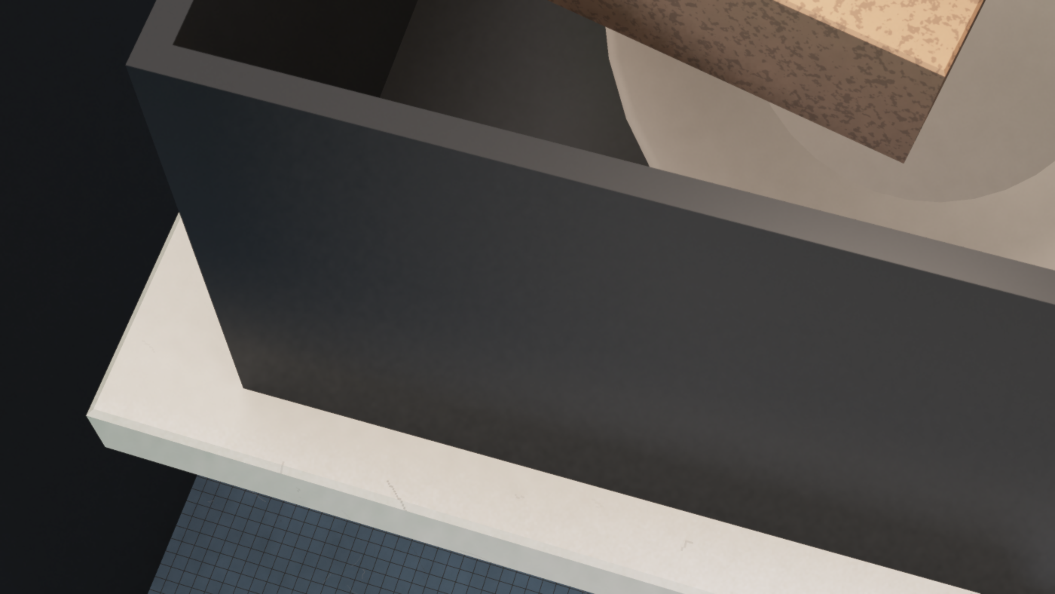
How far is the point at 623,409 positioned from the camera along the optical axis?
0.420 metres

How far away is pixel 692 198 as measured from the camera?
0.323 metres

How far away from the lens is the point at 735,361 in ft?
1.234

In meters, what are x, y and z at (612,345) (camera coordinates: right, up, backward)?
(0.020, -0.012, -0.388)

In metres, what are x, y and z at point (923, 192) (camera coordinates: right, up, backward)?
(0.113, 0.030, -0.468)

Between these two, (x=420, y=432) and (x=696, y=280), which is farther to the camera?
(x=420, y=432)

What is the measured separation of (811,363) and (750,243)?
5.1cm

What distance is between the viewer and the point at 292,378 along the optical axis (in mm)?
468

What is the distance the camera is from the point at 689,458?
43.7cm

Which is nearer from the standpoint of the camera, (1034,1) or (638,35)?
(638,35)

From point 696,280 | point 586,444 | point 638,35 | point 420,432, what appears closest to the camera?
point 696,280

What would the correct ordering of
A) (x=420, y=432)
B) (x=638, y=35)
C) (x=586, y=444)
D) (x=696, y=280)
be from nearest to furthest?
(x=696, y=280)
(x=638, y=35)
(x=586, y=444)
(x=420, y=432)

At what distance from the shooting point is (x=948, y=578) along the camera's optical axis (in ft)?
1.510

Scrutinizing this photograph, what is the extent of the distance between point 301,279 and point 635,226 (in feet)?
0.347

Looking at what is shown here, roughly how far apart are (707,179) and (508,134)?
0.132 metres

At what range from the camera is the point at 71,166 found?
3.350 feet

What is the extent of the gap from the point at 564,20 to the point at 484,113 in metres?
0.045

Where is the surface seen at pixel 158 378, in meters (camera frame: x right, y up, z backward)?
(-0.110, -0.024, -0.489)

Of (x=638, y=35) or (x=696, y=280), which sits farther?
(x=638, y=35)

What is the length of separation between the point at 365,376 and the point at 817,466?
4.92 inches

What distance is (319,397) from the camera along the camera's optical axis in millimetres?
476

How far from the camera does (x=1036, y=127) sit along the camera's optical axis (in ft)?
1.542

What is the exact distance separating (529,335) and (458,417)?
7.0 centimetres
